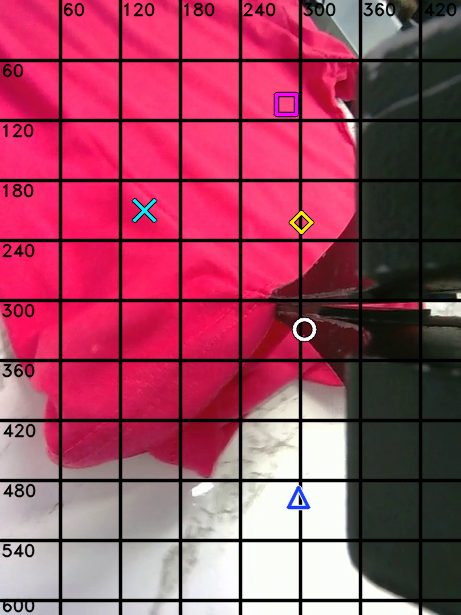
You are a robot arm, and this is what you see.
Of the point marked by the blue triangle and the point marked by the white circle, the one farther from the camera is the point marked by the blue triangle.
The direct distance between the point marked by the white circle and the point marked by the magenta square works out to thirty-three centimetres.
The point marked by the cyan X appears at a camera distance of nineteen centimetres.
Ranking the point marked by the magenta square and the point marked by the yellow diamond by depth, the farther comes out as the point marked by the magenta square.
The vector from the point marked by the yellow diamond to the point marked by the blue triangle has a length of eighteen centimetres.
